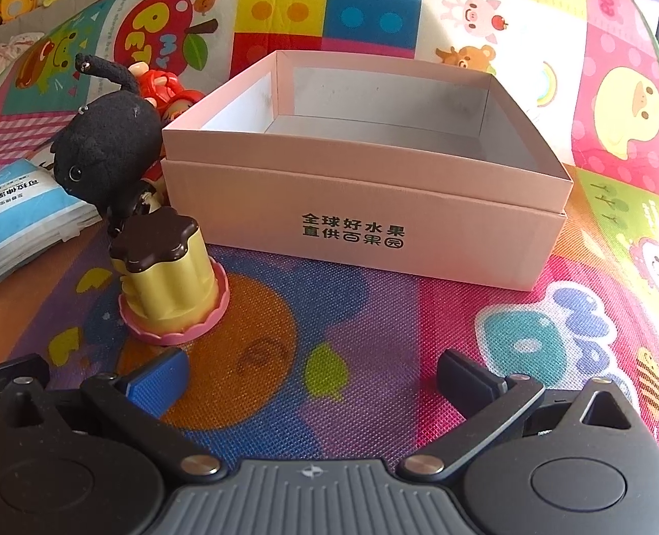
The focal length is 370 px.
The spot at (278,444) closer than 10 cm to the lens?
No
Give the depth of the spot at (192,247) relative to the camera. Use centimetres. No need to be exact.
15 cm
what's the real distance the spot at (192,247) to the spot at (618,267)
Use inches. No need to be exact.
12 in
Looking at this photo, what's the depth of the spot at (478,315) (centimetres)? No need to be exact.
18 cm
